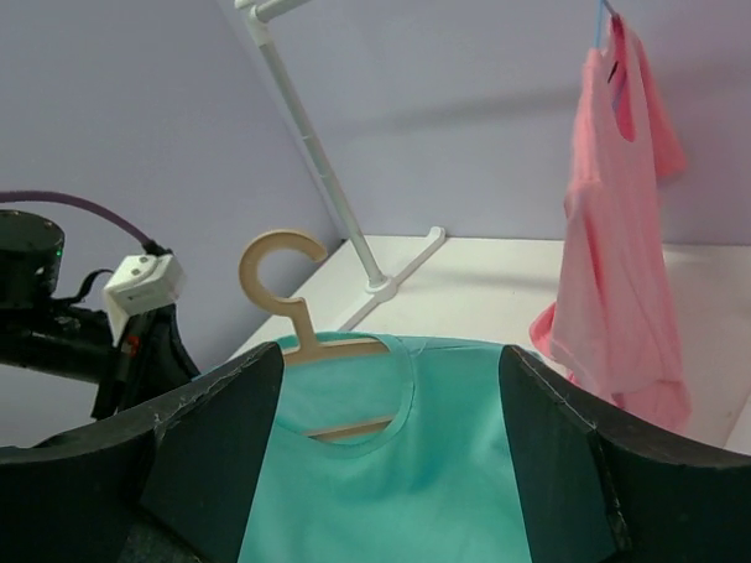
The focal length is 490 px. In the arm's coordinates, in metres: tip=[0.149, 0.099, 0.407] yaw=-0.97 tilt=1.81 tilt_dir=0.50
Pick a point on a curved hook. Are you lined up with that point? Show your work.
Curved hook: at (278, 240)
Spot straight below the gripper: below the image
Gap right in the image: about -0.120 m
Gap up in the image: about 0.223 m
Image right, in the arm's axes = (cos(yaw), sin(yaw)) = (cos(-0.97), sin(-0.97)) = (0.565, -0.825)
Image up, in the arm's axes = (-sin(yaw), cos(yaw)) = (0.825, 0.565)
Move = gap right * image right + gap up * image up = -0.120 * (0.565, -0.825) + 0.223 * (0.825, 0.565) = (0.116, 0.225) m
New position = tip + move = (0.149, 0.099) + (0.116, 0.225) = (0.265, 0.324) m
Distance to move = sqrt(0.116^2 + 0.225^2) = 0.253 m
Lined up (within 0.02 m)? 0.253 >= 0.02, so no
